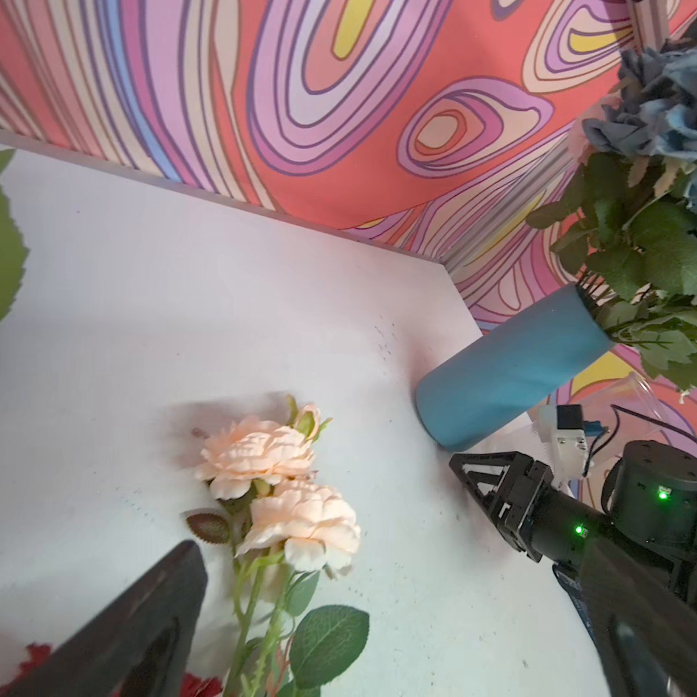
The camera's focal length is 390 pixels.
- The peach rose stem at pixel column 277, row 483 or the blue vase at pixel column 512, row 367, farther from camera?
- the blue vase
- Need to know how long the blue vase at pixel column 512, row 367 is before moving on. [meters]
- 0.206 meters
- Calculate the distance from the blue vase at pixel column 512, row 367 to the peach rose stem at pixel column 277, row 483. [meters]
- 0.251 meters
